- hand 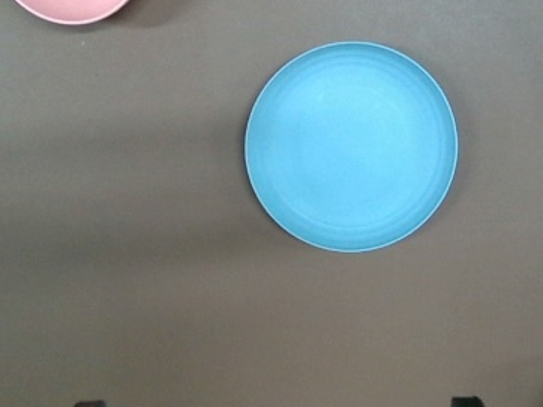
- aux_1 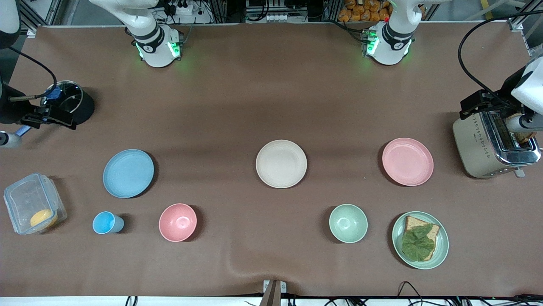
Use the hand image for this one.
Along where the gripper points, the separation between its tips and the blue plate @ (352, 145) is 40.5 cm.
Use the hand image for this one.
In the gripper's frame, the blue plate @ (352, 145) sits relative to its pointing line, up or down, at 6.0 cm up.
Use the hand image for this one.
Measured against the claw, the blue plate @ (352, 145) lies right.
